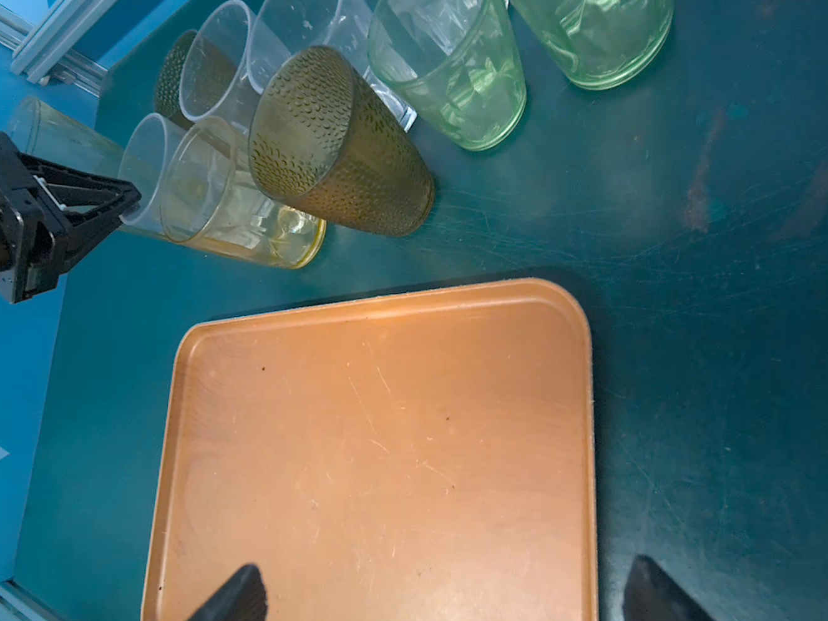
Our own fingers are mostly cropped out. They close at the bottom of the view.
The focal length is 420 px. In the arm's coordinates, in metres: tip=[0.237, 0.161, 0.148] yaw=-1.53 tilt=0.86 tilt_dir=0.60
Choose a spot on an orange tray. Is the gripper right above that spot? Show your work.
Orange tray: at (379, 456)
Going straight down, the gripper lands at: (574, 508)
Error right in the picture ≈ -0.122 m
Error up in the picture ≈ 0.023 m
Picture right, in the arm's axes = (cos(yaw), sin(yaw)) = (cos(-1.53), sin(-1.53)) = (0.041, -0.999)
Picture up, in the arm's axes = (-sin(yaw), cos(yaw)) = (0.999, 0.041)
Move = error right * picture right + error up * picture up = -0.122 * (0.041, -0.999) + 0.023 * (0.999, 0.041) = (0.018, 0.123) m
Goal = tip + move = (0.237, 0.161) + (0.018, 0.123) = (0.255, 0.284) m
Distance to move = sqrt(0.018^2 + 0.123^2) = 0.124 m
Lined up (within 0.02 m)? 0.124 >= 0.02, so no
